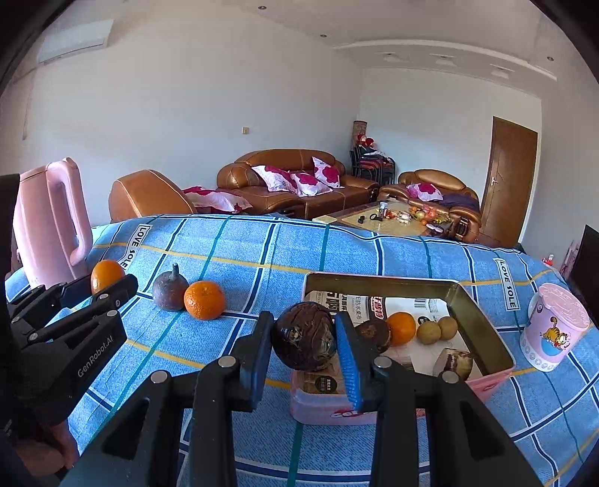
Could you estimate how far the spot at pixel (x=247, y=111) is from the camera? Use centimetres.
Approximately 226.8 cm.
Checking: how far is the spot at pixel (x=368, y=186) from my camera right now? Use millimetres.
Approximately 3138 mm.
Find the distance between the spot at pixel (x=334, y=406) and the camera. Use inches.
Approximately 4.8 in.
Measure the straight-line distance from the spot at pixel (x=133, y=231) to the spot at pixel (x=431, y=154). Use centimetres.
Approximately 424.4 cm.
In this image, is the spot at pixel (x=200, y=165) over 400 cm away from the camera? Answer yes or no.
No.
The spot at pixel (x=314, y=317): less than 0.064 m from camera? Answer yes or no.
No.
